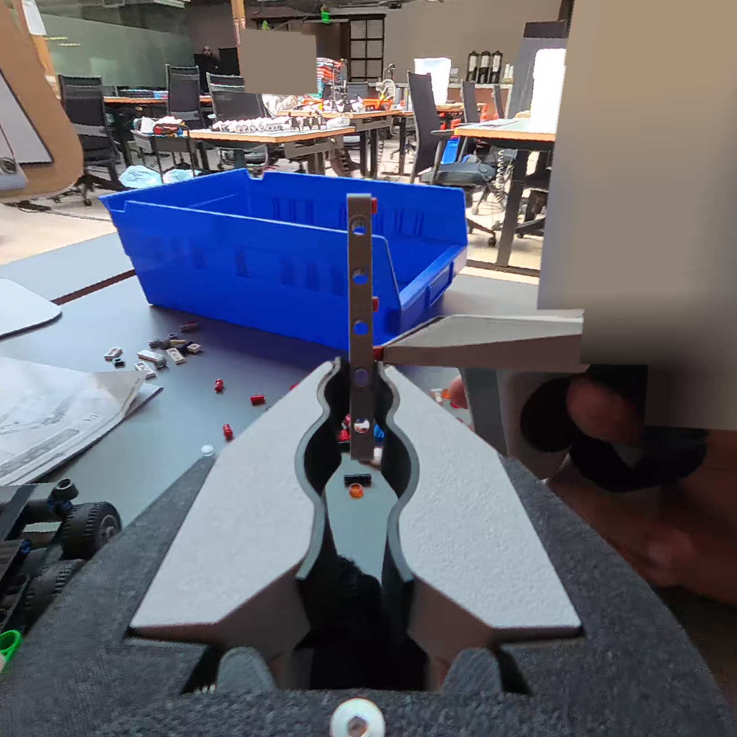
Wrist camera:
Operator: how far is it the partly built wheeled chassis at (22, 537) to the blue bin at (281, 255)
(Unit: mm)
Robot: 255
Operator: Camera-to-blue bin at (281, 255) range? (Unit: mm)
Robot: 366
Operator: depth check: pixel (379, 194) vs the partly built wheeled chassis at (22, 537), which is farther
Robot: pixel (379, 194)
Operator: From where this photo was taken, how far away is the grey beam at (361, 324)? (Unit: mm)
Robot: 147
